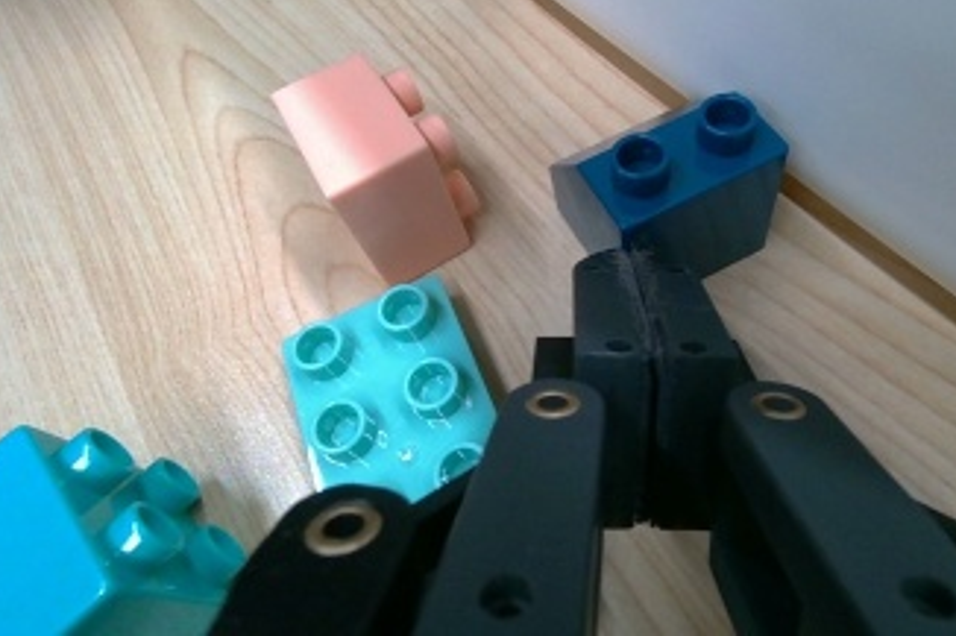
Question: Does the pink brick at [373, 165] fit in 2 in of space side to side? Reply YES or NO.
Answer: YES

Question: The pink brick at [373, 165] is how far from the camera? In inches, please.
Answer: approximately 4.2 in

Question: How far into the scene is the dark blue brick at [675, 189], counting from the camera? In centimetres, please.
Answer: approximately 9.4 cm

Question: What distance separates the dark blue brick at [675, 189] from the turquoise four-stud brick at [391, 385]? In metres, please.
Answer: approximately 0.058 m

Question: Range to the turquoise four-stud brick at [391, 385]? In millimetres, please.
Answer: approximately 110 mm

